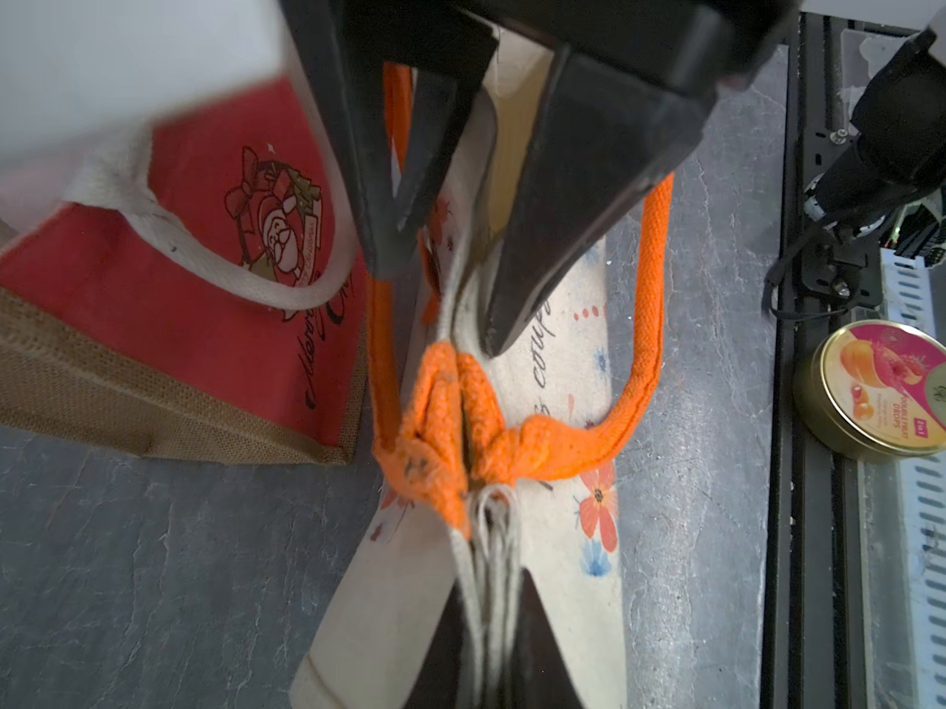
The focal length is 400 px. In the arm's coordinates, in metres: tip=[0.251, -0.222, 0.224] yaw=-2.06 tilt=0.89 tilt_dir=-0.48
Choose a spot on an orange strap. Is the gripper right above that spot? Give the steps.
Orange strap: at (540, 455)
Spot straight below the gripper: (495, 581)
Offset right in the image ≈ 0.011 m
Offset up in the image ≈ 0.026 m
Image right, in the arm's axes = (cos(yaw), sin(yaw)) = (cos(-2.06), sin(-2.06)) = (-0.470, -0.883)
Image up, in the arm's axes = (-sin(yaw), cos(yaw)) = (0.883, -0.470)
Move = offset right × image right + offset up × image up = 0.011 × (-0.470, -0.883) + 0.026 × (0.883, -0.470) = (0.018, -0.022) m
Goal = tip + move = (0.251, -0.222) + (0.018, -0.022) = (0.269, -0.244) m
Length of the move = √(0.018² + (-0.022)²) = 0.028 m
Lined up (within 0.02 m)? 0.028 ≥ 0.02, so no
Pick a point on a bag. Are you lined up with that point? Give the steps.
Bag: at (89, 344)
Spot straight below the gripper: (495, 581)
Offset right in the image ≈ -0.142 m
Offset up in the image ≈ 0.068 m
Image right, in the arm's axes = (cos(yaw), sin(yaw)) = (cos(-2.06), sin(-2.06)) = (-0.470, -0.883)
Image up, in the arm's axes = (-sin(yaw), cos(yaw)) = (0.883, -0.470)
Move = offset right × image right + offset up × image up = -0.142 × (-0.470, -0.883) + 0.068 × (0.883, -0.470) = (0.127, 0.093) m
Goal = tip + move = (0.251, -0.222) + (0.127, 0.093) = (0.378, -0.129) m
Length of the move = √(0.127² + 0.093²) = 0.157 m
Lined up (within 0.02 m)? 0.157 ≥ 0.02, so no
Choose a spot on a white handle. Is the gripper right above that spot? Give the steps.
White handle: at (108, 183)
Spot straight below the gripper: (495, 581)
Offset right in the image ≈ -0.121 m
Offset up in the image ≈ 0.107 m
Image right, in the arm's axes = (cos(yaw), sin(yaw)) = (cos(-2.06), sin(-2.06)) = (-0.470, -0.883)
Image up, in the arm's axes = (-sin(yaw), cos(yaw)) = (0.883, -0.470)
Move = offset right × image right + offset up × image up = -0.121 × (-0.470, -0.883) + 0.107 × (0.883, -0.470) = (0.151, 0.057) m
Goal = tip + move = (0.251, -0.222) + (0.151, 0.057) = (0.402, -0.165) m
Length of the move = √(0.151² + 0.057²) = 0.161 m
Lined up (within 0.02 m)? 0.161 ≥ 0.02, so no
